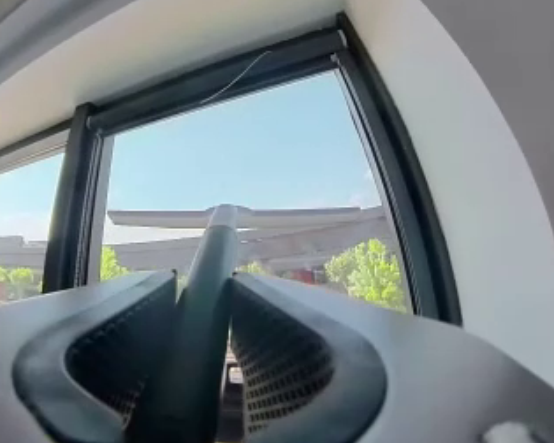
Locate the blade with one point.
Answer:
(240, 218)

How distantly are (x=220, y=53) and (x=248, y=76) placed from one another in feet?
0.384

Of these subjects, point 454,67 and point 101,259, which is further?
point 101,259

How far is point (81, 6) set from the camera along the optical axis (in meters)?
0.433

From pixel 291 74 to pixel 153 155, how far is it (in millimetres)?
464

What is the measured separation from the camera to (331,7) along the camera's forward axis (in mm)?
528

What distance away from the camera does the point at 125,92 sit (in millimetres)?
675

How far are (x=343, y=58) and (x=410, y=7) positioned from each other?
12.34 inches

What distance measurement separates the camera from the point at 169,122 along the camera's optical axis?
72.0 cm

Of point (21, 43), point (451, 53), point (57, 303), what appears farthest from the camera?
point (21, 43)

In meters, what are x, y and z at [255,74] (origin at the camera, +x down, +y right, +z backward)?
(-0.363, -0.041, -0.599)

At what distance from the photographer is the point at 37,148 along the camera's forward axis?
2.596 feet

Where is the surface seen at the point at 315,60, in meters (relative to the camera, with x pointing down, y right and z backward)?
(-0.384, 0.111, -0.585)

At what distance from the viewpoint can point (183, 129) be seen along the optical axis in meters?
0.712

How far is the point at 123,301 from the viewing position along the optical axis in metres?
0.073

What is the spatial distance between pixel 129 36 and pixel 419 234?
2.536 ft

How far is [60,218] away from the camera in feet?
1.953

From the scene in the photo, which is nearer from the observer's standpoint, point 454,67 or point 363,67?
point 454,67
